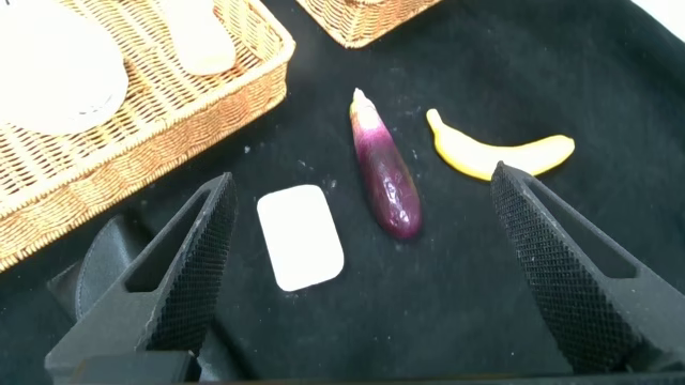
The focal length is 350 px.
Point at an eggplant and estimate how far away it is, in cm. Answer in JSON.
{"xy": [391, 188], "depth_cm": 31.5}
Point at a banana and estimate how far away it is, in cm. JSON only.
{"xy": [474, 156], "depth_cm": 36.3}
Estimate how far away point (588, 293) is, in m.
0.075
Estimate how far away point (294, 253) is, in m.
0.286
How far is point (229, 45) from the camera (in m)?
0.339
